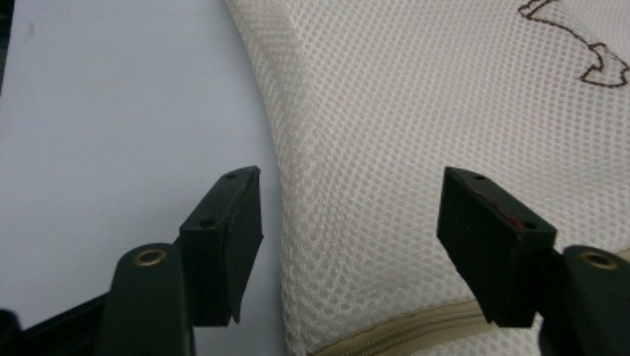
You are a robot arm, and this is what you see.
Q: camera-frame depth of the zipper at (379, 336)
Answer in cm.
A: 11.8
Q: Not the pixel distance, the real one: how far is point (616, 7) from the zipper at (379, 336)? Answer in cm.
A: 28.6
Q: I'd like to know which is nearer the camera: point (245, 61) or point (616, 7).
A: point (245, 61)
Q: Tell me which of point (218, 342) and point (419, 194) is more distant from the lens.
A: point (419, 194)
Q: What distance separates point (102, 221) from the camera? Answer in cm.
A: 13.0
